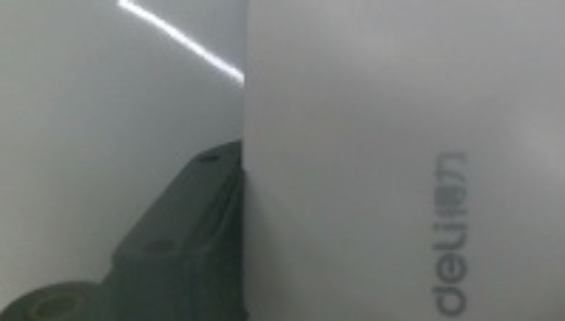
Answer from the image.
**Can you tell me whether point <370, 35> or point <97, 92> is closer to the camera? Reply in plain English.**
That would be point <370, 35>.

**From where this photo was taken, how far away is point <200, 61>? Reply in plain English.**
The camera is 0.128 m from point <200, 61>.

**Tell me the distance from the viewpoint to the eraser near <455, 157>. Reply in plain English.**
0.080 m, roughly.

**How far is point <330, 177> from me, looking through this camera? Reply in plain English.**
About 0.084 m from the camera.

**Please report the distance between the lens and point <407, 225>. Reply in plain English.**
That's 0.081 m.

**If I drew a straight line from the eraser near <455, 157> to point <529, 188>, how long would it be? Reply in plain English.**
About 0.011 m apart.

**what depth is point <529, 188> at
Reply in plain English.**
The camera is 0.078 m from point <529, 188>.

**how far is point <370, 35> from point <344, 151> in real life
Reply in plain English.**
Best guess: 0.016 m.

